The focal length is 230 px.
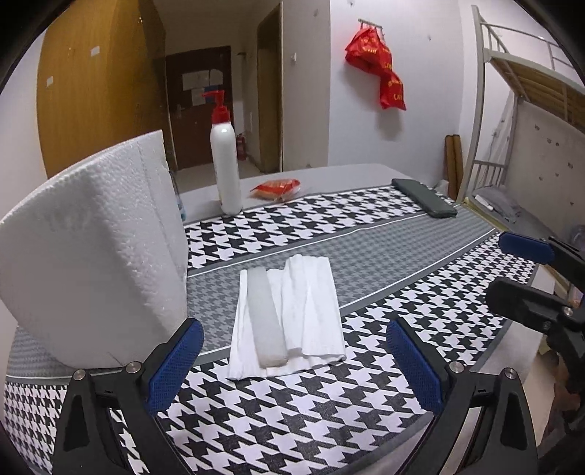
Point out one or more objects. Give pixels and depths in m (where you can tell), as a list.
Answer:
- folded white cloth [293, 314]: 0.188 m
- pale grey strip [264, 318]: 0.186 m
- white foam box [91, 249]

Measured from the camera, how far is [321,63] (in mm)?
1023

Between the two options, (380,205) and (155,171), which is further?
(380,205)

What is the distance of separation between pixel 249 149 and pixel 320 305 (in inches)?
139.07

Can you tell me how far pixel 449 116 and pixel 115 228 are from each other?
2.46 meters

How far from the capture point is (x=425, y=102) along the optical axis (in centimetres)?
129.1

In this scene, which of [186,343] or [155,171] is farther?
[155,171]

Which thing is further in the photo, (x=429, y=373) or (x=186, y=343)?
(x=186, y=343)

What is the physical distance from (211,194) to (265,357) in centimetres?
36.2

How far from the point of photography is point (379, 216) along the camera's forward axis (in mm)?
347

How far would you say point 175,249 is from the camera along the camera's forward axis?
20.5 centimetres

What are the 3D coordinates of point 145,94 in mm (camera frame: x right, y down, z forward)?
(-1403, -1510, 1364)

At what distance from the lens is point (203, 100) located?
273.8cm

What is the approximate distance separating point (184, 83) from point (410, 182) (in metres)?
3.74

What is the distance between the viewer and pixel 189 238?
305 mm

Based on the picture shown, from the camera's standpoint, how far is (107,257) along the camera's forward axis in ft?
0.29

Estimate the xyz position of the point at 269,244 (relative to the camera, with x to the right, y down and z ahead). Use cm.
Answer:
(-3.1, -1.2, 28.7)

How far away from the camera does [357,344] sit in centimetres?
17.5
